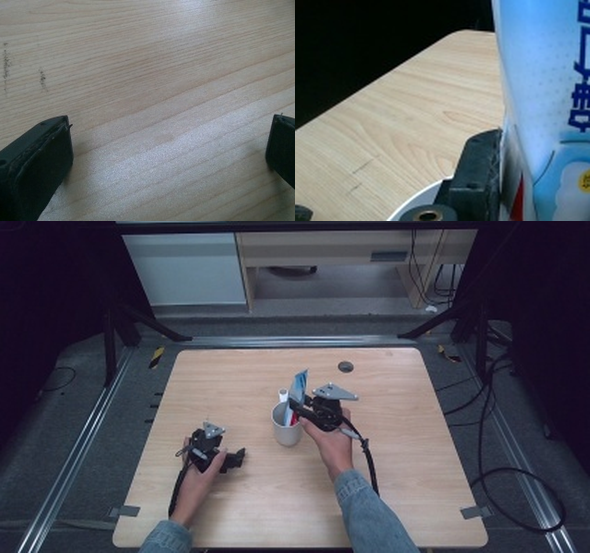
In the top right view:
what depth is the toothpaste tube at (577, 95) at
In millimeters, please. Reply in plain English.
The camera is separated from the toothpaste tube at (577, 95) by 68mm.

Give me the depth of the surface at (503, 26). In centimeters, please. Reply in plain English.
The z-distance from the camera to the surface at (503, 26) is 7.2cm.

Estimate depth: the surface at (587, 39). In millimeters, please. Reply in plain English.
Looking through the camera, the surface at (587, 39) is about 66mm away.

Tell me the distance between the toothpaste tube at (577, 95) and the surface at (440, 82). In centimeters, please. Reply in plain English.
The surface at (440, 82) lies at a distance from the toothpaste tube at (577, 95) of about 38.4cm.

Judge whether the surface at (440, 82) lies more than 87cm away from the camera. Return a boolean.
False

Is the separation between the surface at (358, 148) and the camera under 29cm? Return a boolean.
False

